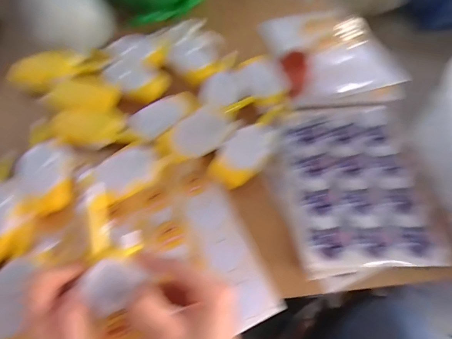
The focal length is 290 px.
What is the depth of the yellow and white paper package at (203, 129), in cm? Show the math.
Edge pixels: (167, 155), (222, 111)
Real size: about 11.0 cm
Size in the image = sqrt((222 - 167)^2 + (155 - 111)^2) = 70 px
Depth = focal length * real size / size in the image = 290 * 11.0 / 70 = 45.6 cm
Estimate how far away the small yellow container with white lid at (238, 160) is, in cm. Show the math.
Edge pixels: (271, 127), (219, 182)
Real size: about 11.8 cm
Size in the image = sqrt((271 - 219)^2 + (182 - 127)^2) = 76 px
Depth = focal length * real size / size in the image = 290 * 11.8 / 76 = 45.0 cm
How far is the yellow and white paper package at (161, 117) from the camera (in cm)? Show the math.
Edge pixels: (115, 142), (192, 94)
Real size: about 14.5 cm
Size in the image = sqrt((192 - 115)^2 + (142 - 94)^2) = 91 px
Depth = focal length * real size / size in the image = 290 * 14.5 / 91 = 46.2 cm
